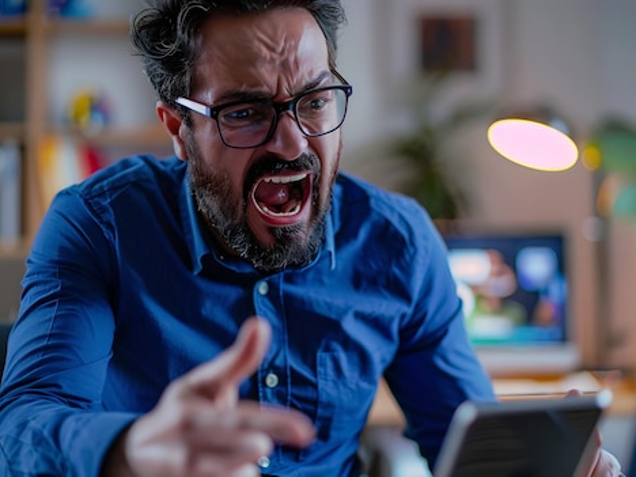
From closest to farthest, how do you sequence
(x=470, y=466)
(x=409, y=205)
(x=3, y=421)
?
(x=470, y=466) → (x=3, y=421) → (x=409, y=205)

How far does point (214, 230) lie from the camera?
146cm

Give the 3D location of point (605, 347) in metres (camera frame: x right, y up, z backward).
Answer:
(1.16, -0.44, -4.16)

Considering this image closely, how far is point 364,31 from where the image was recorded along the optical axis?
4.11 meters

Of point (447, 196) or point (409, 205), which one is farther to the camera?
point (447, 196)

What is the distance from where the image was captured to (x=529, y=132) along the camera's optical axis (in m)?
2.68

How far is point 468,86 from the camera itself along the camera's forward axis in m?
4.16

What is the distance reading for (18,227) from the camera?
3730mm

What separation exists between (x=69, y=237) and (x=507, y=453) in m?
0.70

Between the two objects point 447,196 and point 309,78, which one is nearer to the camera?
point 309,78

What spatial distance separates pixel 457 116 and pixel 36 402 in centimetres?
309

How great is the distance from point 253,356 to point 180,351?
0.71 m

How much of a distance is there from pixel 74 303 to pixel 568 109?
323 cm

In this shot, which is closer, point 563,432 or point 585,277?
point 563,432

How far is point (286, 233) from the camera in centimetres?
136

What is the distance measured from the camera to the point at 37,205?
368cm

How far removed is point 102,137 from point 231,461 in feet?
10.3

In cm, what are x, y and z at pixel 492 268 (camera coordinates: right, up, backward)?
(64, -11, -380)

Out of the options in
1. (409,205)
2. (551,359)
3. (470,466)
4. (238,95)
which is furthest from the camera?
(551,359)

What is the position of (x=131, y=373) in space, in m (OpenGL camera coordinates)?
(-0.25, -0.18, -1.40)

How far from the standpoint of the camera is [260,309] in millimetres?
1443

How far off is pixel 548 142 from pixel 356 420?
1.36 meters

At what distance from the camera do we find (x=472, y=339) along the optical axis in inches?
149
